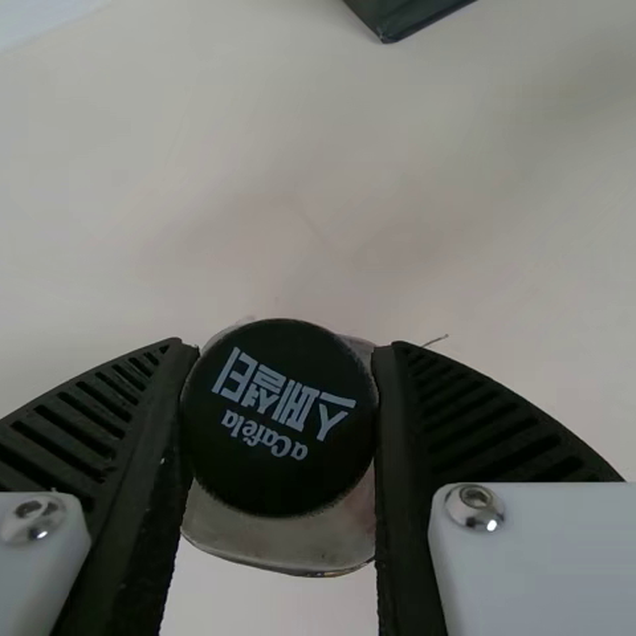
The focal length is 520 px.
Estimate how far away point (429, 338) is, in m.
0.281
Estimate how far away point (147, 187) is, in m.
0.306
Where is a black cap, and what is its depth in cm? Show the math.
Location: (277, 398)
Edge pixels: (278, 319), (278, 516)
Span in the image = 516 - 319 = 197 px
Real span ≈ 3.8 cm
Distance from the camera = focal length × real span / span in the image = 520 × 3.8 / 197 = 10.0 cm
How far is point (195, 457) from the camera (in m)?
0.099
